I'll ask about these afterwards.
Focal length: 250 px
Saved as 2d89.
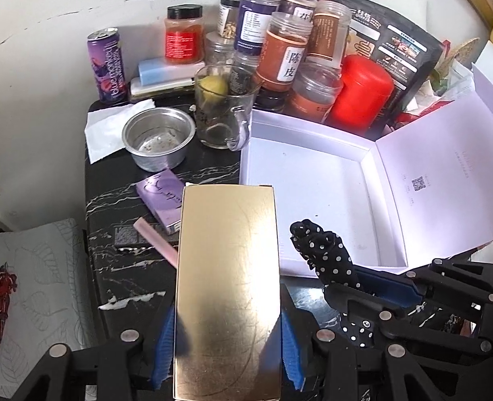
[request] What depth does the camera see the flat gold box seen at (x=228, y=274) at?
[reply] 9.9 centimeters
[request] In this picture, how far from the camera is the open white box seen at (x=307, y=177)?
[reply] 37.2 centimeters
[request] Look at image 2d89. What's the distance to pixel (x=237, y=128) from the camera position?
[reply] 31.6 centimeters
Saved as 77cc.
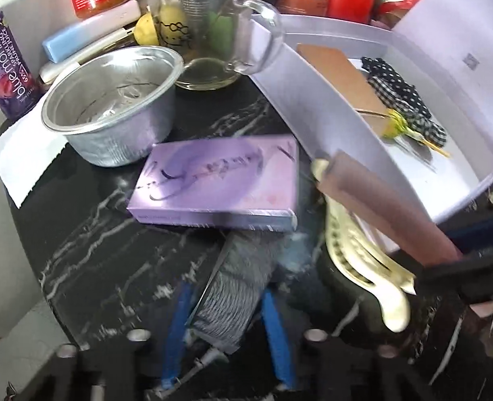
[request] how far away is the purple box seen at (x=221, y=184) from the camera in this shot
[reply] 11.9 centimeters
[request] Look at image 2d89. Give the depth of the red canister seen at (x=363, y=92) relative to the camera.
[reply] 35.3 centimeters
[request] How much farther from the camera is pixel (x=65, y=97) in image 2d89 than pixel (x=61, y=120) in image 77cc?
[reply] 23.8 centimeters
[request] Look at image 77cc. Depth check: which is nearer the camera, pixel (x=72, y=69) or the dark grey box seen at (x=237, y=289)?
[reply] The dark grey box seen at (x=237, y=289)
